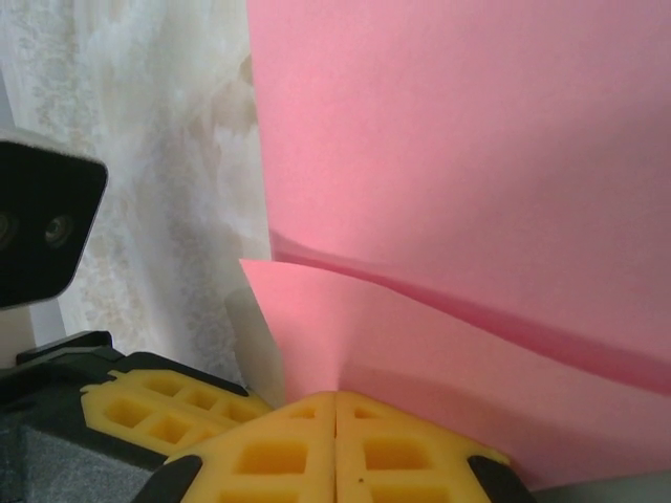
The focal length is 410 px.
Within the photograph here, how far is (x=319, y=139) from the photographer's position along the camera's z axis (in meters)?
0.086

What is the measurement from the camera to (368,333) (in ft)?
0.273

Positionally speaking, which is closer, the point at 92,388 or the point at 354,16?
the point at 354,16

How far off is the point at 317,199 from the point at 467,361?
45 millimetres

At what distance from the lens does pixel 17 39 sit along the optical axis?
0.329 meters

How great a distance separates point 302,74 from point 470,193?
1.78 inches

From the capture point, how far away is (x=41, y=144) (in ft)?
0.289

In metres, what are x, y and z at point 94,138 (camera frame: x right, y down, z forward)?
(-0.127, -0.062, 0.215)

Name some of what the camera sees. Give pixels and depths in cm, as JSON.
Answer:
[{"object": "paper", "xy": [472, 147], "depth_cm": 6.1}]

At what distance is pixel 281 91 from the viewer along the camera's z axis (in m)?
0.092

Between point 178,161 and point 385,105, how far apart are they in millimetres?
92

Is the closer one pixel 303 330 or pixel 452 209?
pixel 452 209

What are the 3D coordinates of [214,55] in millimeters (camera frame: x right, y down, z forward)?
(-32, -54, 109)

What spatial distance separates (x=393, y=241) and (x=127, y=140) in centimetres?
14.9

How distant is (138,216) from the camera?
18.4cm

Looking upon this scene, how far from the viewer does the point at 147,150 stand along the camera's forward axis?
0.160 meters

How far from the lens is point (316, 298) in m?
0.093

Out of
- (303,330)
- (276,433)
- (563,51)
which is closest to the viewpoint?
(563,51)
